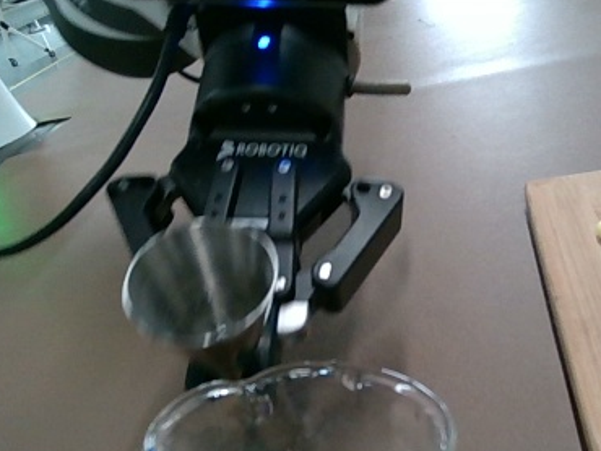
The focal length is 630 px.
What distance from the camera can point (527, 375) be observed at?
282mm

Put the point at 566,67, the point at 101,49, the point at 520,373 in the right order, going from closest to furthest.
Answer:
the point at 520,373 < the point at 101,49 < the point at 566,67

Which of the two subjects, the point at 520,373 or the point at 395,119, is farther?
the point at 395,119

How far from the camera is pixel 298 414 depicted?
0.531 feet

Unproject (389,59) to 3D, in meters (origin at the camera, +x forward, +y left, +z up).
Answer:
(0.798, -0.113, 0.211)

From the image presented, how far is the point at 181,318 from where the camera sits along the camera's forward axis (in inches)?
8.04

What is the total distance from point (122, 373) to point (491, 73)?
482 millimetres

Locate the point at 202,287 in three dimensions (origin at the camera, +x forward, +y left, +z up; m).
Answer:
(0.208, 0.031, -0.020)

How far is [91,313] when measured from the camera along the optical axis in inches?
17.83

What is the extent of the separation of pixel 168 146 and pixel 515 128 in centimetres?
39.3

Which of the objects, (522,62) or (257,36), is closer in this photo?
(257,36)

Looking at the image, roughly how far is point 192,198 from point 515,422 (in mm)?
169

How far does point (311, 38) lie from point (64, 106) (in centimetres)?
86.1

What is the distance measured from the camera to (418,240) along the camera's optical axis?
1.351 ft

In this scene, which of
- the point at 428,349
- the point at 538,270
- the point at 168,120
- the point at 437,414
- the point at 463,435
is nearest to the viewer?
the point at 437,414

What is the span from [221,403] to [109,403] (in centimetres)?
23.3

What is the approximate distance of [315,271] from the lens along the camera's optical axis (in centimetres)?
23.6

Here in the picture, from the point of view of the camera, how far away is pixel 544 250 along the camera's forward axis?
0.332 metres

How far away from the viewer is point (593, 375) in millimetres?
247

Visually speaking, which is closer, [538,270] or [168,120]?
[538,270]

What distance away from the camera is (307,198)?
262mm

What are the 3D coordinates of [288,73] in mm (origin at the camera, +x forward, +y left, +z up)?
(289, 5, 68)

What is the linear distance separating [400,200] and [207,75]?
0.112m
